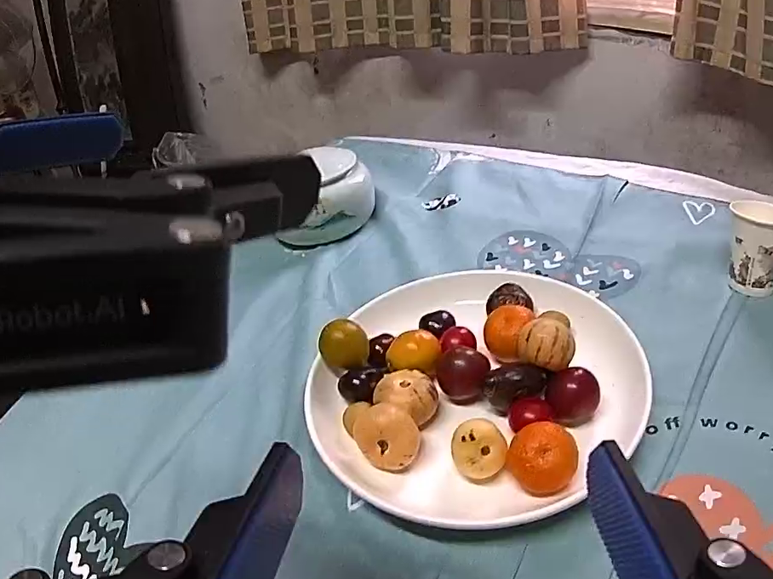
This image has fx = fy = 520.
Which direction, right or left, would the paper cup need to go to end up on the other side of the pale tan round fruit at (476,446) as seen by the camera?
Left.
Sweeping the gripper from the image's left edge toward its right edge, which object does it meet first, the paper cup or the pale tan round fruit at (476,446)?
The pale tan round fruit.
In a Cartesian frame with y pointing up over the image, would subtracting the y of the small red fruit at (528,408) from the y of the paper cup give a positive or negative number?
Positive.
